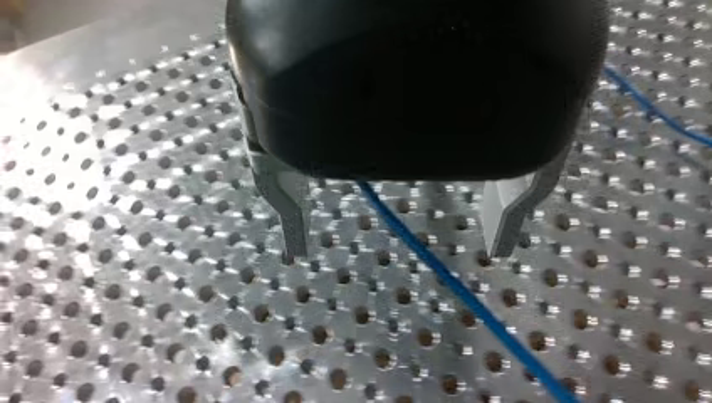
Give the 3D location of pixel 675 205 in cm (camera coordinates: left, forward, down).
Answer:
(-14.0, 22.8, -0.5)

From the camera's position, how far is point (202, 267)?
23.9 centimetres

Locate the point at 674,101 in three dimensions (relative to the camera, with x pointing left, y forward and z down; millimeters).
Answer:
(-156, 255, -58)

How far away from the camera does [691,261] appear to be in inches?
8.49

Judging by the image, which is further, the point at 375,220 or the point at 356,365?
the point at 375,220

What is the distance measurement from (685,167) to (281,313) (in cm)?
19.7

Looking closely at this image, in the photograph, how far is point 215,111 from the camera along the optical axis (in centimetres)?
28.3

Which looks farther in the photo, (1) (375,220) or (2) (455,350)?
(1) (375,220)

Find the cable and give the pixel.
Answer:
(459, 286)

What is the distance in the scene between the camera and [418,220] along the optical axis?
0.238m

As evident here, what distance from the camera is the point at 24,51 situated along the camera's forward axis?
324 mm

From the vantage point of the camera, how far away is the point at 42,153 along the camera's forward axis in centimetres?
28.2

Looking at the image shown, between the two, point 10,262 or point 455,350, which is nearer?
point 455,350

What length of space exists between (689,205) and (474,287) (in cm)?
10.4

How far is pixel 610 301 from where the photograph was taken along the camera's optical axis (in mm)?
211

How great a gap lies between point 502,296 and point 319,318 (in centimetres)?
7.9

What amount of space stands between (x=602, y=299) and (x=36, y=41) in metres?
0.365

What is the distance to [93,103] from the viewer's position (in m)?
0.296
